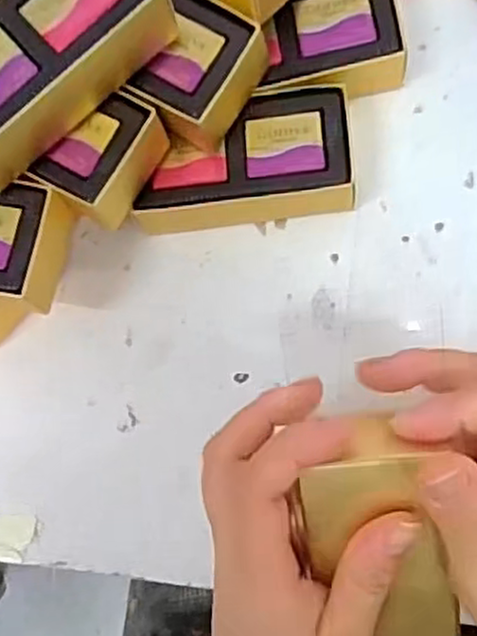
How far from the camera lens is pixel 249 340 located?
1.224ft

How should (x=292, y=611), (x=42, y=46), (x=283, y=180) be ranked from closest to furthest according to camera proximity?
1. (x=292, y=611)
2. (x=42, y=46)
3. (x=283, y=180)

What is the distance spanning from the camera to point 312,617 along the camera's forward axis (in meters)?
0.232

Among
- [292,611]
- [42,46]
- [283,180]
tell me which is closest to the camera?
[292,611]

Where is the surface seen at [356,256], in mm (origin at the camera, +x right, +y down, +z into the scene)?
(62, -32, 377)

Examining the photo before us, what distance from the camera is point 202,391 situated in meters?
0.369

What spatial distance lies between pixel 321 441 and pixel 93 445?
0.588 ft

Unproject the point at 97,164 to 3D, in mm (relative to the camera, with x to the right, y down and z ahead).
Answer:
(-65, -70, 344)

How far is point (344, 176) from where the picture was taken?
1.175ft

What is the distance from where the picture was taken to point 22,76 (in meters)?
0.327

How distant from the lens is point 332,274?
0.376 m

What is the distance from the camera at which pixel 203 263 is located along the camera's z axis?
1.279 feet

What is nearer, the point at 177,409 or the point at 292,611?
the point at 292,611

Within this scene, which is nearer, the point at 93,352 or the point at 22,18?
the point at 22,18

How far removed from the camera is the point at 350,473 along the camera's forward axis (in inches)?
9.10

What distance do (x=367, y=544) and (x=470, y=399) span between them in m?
0.058

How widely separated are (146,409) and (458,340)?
166 mm

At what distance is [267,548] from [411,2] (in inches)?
12.76

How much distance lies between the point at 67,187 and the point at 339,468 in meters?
0.194

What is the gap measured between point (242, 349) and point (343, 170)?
4.03 inches

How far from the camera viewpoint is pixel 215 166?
1.228 feet

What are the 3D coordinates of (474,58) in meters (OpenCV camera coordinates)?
(0.128, -0.138, 0.399)

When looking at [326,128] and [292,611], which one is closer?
[292,611]
